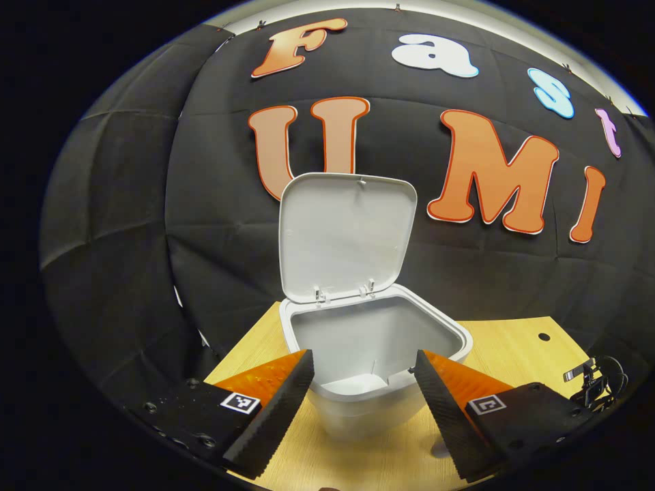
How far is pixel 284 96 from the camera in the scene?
1.428ft

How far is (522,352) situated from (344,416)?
0.614 m

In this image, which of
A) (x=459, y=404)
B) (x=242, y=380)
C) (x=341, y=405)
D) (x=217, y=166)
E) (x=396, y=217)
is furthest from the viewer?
(x=217, y=166)

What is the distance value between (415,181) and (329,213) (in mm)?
284

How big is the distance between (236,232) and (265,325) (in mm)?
343

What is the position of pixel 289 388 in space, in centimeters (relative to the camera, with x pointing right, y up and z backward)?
(-2.5, -8.6, -9.3)

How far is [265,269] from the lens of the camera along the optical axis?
2.120 ft

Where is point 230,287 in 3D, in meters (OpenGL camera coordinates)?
(-0.333, -0.155, -0.676)

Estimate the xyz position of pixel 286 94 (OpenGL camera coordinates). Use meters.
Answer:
(-0.128, 0.440, -0.432)

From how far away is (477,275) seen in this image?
1.628 ft

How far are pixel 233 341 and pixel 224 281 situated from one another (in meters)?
0.335

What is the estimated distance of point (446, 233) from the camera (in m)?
0.478

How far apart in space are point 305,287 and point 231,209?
40.6 centimetres

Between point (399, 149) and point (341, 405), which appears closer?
point (341, 405)

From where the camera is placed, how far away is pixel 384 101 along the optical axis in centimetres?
39.4

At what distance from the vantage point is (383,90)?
0.382m

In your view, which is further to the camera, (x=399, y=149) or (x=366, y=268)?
(x=399, y=149)

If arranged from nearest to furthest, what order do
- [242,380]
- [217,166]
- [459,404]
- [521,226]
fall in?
[459,404] → [242,380] → [521,226] → [217,166]

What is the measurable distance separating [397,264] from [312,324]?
18.2 cm

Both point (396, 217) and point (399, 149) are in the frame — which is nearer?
point (396, 217)

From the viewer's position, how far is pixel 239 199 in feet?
1.875

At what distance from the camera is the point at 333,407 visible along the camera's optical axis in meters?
0.164

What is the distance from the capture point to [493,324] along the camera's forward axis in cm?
53.7
